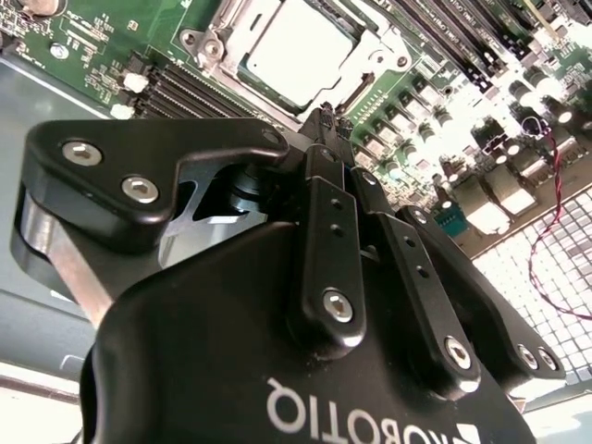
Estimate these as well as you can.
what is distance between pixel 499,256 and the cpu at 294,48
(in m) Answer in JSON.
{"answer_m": 0.170}
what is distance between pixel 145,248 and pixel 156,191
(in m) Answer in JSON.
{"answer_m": 0.012}
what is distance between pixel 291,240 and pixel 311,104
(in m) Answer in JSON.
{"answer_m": 0.126}
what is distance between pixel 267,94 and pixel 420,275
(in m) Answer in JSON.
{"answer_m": 0.143}
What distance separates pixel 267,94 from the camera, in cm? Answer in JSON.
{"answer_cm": 20.0}
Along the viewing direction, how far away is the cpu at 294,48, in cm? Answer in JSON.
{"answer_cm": 17.8}
